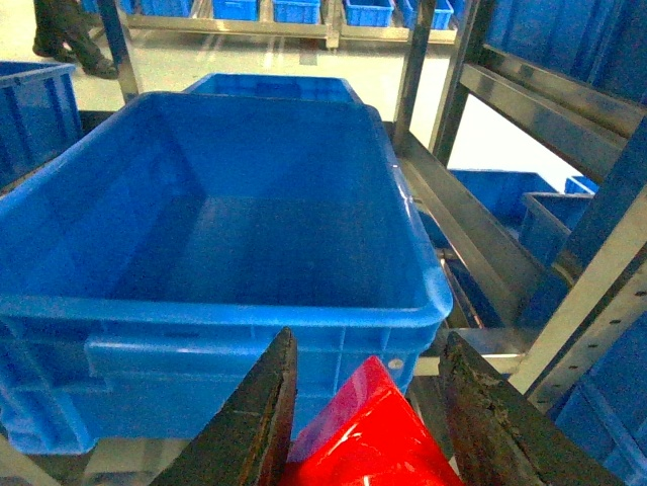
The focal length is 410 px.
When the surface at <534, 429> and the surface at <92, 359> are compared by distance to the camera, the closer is the surface at <534, 429>.
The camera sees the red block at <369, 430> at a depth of 75 mm.
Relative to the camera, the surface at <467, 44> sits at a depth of 883 mm.
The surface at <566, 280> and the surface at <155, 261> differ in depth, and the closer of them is the surface at <566, 280>.
